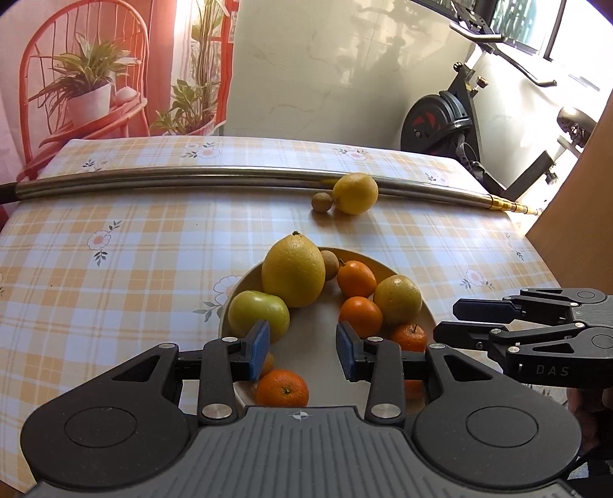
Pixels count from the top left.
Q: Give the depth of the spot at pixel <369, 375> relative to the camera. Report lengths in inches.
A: 3.9 inches
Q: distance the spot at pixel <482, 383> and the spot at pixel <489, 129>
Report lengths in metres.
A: 1.528 metres
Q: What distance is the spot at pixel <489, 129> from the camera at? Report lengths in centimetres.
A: 109.6 centimetres
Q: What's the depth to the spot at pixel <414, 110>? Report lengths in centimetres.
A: 129.0 centimetres
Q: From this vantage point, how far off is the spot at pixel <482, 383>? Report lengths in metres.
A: 0.063 metres
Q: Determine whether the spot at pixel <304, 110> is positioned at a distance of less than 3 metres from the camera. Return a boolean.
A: true
